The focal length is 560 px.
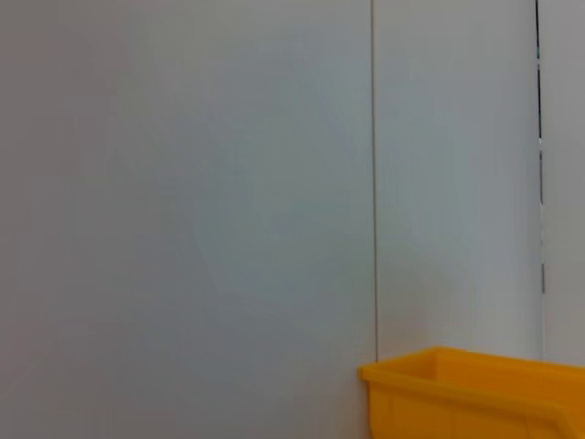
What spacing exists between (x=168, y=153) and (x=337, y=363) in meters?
0.250

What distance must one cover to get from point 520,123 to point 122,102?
0.603 metres

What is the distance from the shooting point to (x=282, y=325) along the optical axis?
466 mm

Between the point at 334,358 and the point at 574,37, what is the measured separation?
0.603m

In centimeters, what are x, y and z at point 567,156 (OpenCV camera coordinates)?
(39.8, -9.2, 79.9)

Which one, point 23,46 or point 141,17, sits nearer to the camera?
point 23,46

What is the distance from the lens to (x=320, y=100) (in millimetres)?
506

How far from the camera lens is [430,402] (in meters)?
0.476

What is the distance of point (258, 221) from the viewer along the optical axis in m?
0.451

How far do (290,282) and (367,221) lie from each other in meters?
0.119

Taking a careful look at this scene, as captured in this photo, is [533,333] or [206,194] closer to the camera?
[206,194]

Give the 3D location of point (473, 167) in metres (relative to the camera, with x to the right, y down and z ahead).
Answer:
(0.230, -0.067, 0.691)

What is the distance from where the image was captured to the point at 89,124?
358 mm

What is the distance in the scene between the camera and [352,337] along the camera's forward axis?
20.75 inches

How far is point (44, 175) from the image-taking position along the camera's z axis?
0.338 metres

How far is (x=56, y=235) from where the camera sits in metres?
0.342

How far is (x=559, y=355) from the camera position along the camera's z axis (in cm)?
80.4

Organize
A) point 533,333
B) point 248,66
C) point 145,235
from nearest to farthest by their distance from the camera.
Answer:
point 145,235 < point 248,66 < point 533,333

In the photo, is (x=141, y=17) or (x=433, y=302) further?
(x=433, y=302)

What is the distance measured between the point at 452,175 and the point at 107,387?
0.459 m

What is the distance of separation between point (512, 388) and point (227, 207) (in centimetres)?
33.8

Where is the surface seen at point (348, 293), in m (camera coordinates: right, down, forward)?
(0.059, 0.067, 0.526)

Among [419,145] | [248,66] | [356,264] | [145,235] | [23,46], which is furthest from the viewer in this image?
[419,145]
